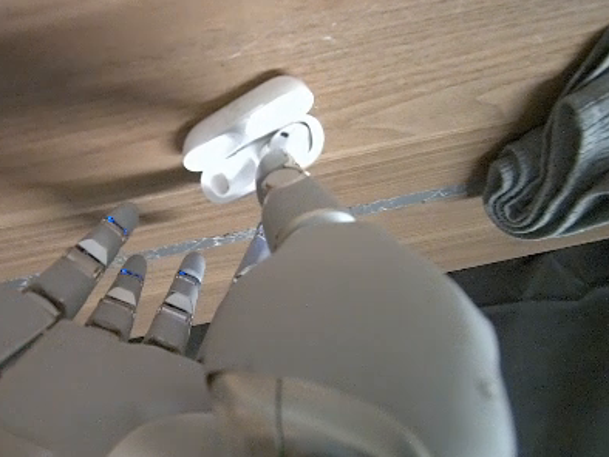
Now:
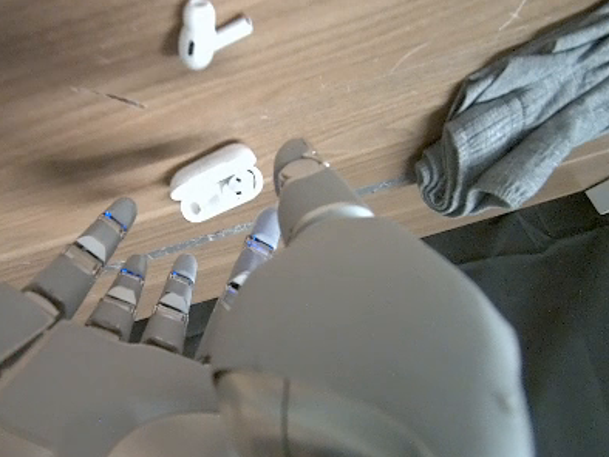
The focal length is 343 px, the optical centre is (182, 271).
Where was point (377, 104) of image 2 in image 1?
[484, 50]
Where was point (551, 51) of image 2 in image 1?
out of view
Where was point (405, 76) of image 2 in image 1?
[541, 1]
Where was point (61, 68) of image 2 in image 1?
out of view
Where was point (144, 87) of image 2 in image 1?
out of view
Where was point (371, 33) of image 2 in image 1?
out of view
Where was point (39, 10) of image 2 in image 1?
out of view
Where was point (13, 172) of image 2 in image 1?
out of view
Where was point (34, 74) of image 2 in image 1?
out of view
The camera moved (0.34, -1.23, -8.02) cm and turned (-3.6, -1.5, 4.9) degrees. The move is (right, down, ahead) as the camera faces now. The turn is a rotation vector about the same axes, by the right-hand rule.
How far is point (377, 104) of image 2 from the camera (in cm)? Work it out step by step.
Match in image 1: (484, 50)
Lens distortion: small, but non-square pixels can throw off triangulation
Estimated depth: about 22.6 cm
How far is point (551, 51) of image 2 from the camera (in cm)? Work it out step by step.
Match in image 1: out of view, so can't triangulate
Estimated depth: about 21.0 cm
